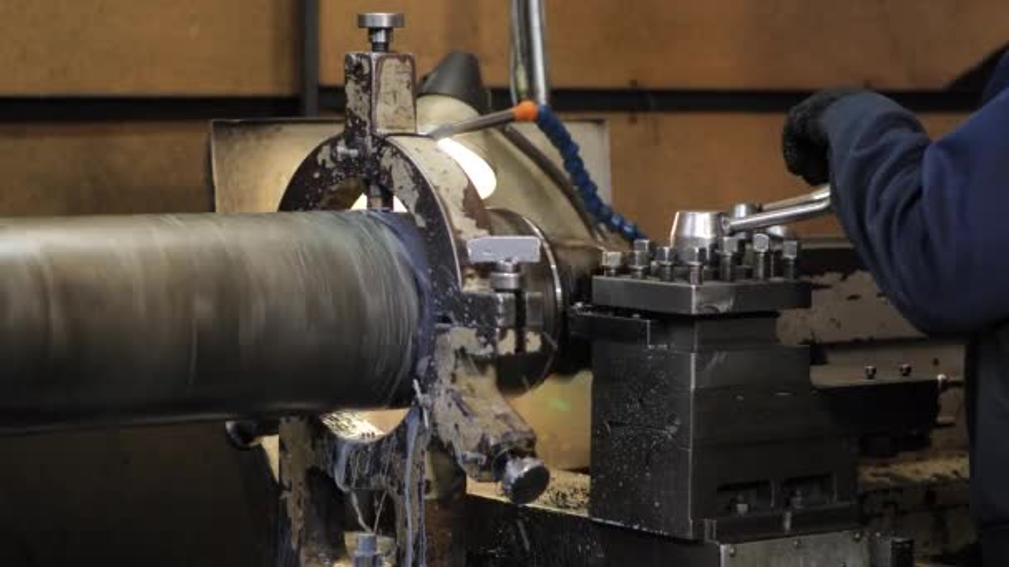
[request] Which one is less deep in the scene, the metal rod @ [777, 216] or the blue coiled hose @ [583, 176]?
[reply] The metal rod.
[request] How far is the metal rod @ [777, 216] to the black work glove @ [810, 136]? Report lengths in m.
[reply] 0.14 metres.
